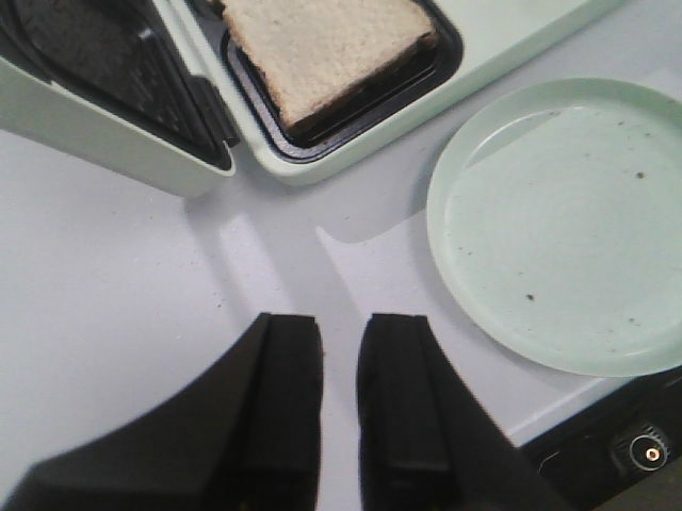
The distance from the camera to point <634, 352> comes out to 30.1cm.
The camera is separated from point <116, 454> by 6.6cm.
In this image, the depth of point <100, 482> is roughly 6.0cm.
